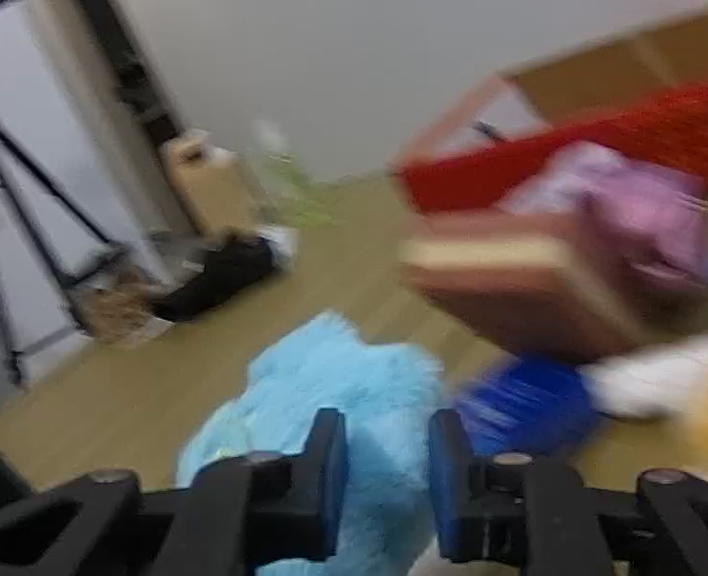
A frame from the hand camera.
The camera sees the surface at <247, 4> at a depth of 2.5 m.
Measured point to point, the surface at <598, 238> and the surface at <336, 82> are 2.3 m apart.
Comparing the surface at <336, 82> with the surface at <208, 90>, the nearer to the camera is the surface at <336, 82>.
